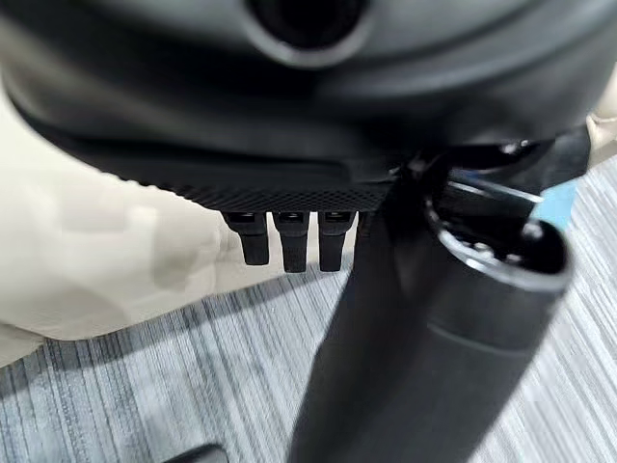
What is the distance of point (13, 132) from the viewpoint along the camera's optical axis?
204 millimetres

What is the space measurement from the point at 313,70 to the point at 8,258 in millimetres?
276

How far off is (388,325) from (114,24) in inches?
2.68

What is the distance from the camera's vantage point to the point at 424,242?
0.056 metres

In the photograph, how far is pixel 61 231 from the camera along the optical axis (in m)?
0.217

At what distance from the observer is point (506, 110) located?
0.049 meters

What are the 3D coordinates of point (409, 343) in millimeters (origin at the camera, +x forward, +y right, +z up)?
(60, 18, -21)

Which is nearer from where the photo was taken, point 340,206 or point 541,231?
point 541,231

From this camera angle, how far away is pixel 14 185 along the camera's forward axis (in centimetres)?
20.3

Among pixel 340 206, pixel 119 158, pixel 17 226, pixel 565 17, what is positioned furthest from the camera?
pixel 17 226

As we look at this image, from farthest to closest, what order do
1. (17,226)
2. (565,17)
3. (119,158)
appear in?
(17,226) → (119,158) → (565,17)

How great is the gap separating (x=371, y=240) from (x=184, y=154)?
0.143ft

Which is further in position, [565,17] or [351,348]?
[351,348]

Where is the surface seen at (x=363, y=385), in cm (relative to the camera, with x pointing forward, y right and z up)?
(7.0, 1.0, -3.4)

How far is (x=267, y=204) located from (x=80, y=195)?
0.213 m

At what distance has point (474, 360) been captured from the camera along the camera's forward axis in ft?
0.191

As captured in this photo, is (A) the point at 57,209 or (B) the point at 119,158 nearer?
(B) the point at 119,158

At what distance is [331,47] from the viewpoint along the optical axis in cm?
4.3

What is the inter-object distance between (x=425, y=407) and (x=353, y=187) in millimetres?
53

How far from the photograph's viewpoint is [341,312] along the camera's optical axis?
0.075 meters

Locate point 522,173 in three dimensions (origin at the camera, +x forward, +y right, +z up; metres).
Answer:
(0.060, 0.041, 0.014)

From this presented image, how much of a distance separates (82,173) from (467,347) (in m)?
0.281

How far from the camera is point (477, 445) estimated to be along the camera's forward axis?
73 millimetres
